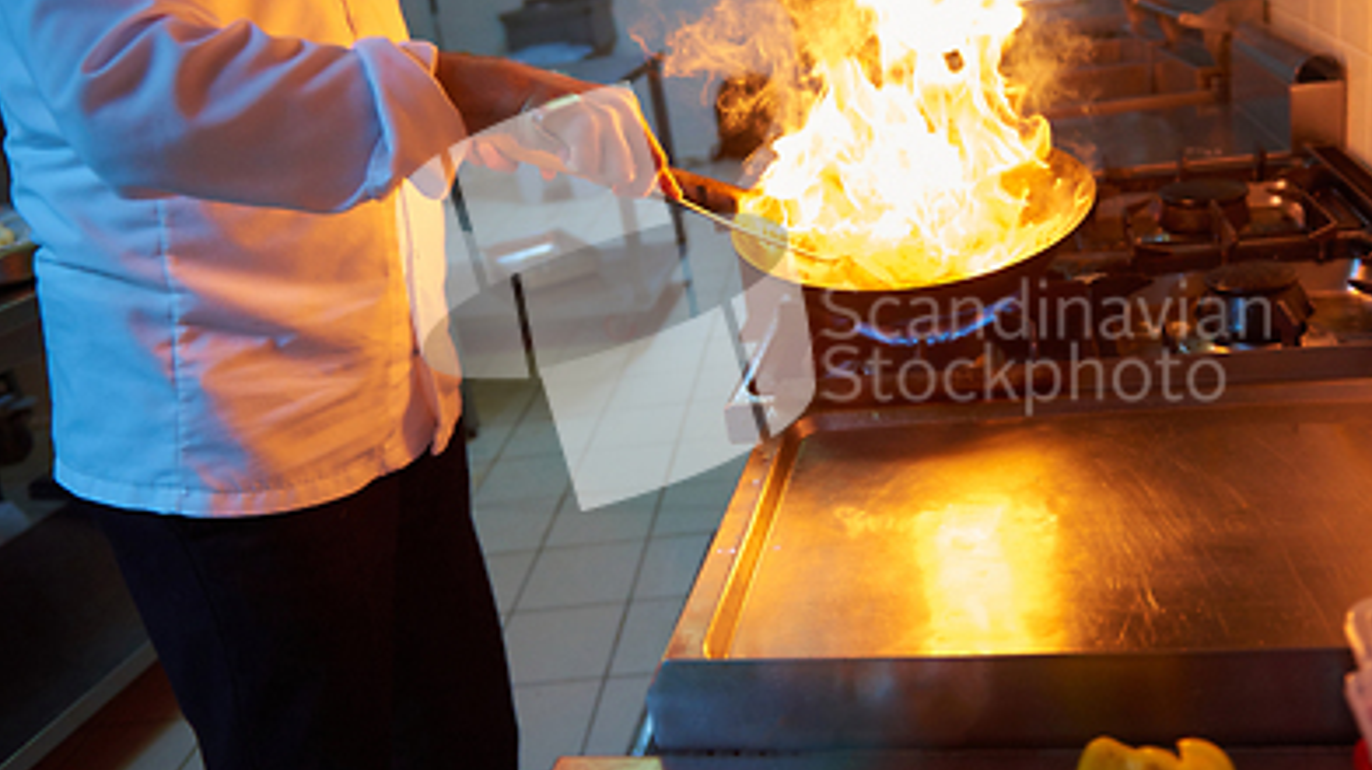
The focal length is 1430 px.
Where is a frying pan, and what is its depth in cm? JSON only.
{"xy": [925, 299], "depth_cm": 123.5}
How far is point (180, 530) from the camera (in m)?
1.15
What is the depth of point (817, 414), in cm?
125.2
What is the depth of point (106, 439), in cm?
115.2
